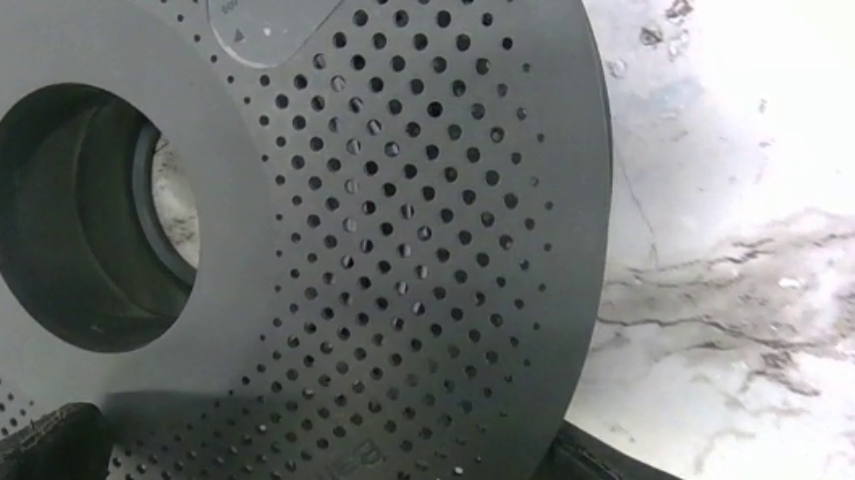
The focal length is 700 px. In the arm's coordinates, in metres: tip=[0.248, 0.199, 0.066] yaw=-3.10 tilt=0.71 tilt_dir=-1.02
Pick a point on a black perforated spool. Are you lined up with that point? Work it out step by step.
Black perforated spool: at (336, 408)
Going straight down, the gripper lands at: (304, 419)
Offset right in the picture ≈ 0.013 m
Offset up in the picture ≈ 0.009 m
Picture right, in the arm's axes = (cos(yaw), sin(yaw)) = (cos(-3.10), sin(-3.10)) = (-0.999, -0.042)
Picture up, in the arm's axes = (-sin(yaw), cos(yaw)) = (0.042, -0.999)
Move = offset right × picture right + offset up × picture up = 0.013 × (-0.999, -0.042) + 0.009 × (0.042, -0.999) = (-0.013, -0.010) m
Goal = tip + move = (0.248, 0.199) + (-0.013, -0.010) = (0.235, 0.189) m
Length of the move = √((-0.013)² + (-0.010)²) = 0.016 m
Lined up (within 0.02 m)? 0.016 < 0.02, so yes
